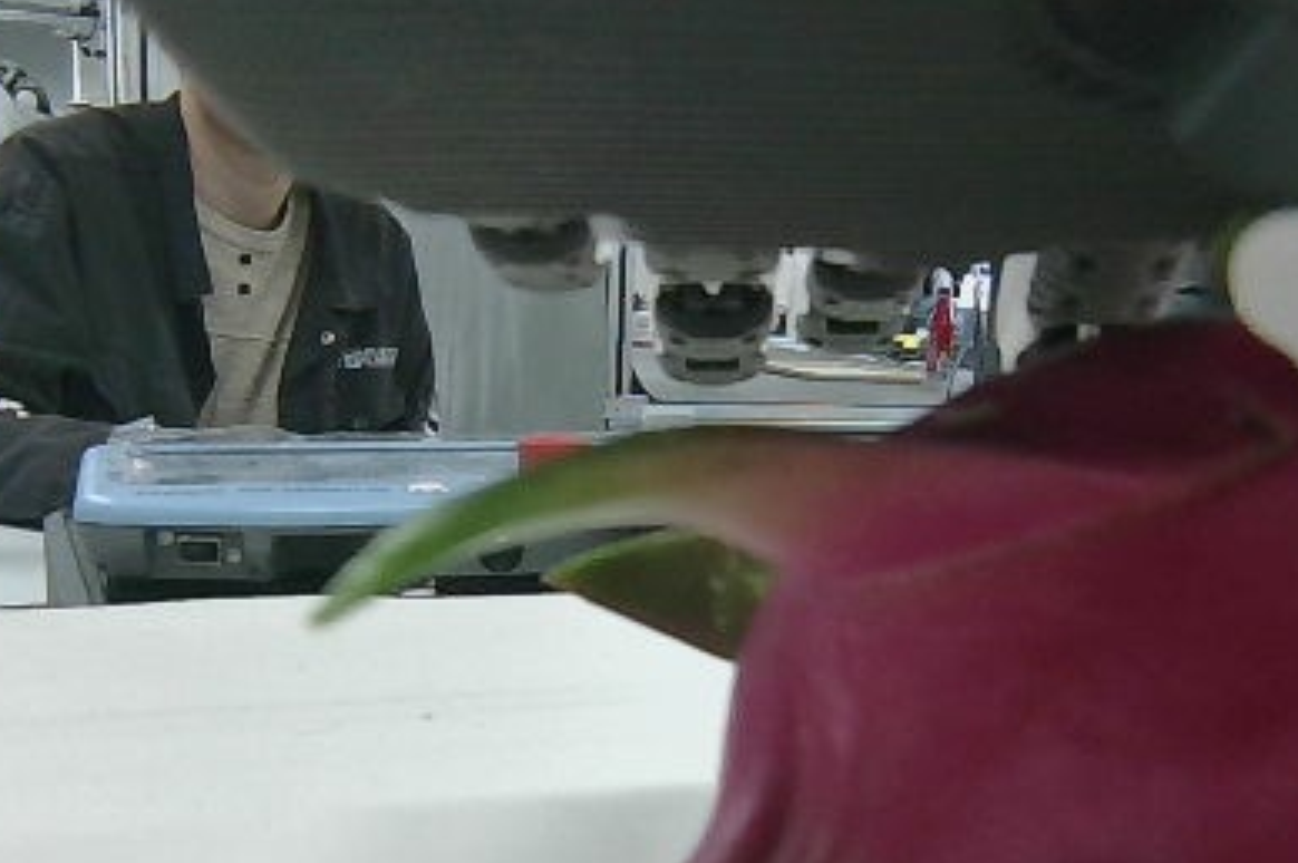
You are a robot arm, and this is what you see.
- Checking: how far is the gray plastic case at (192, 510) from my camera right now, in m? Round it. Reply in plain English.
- Around 0.56 m.
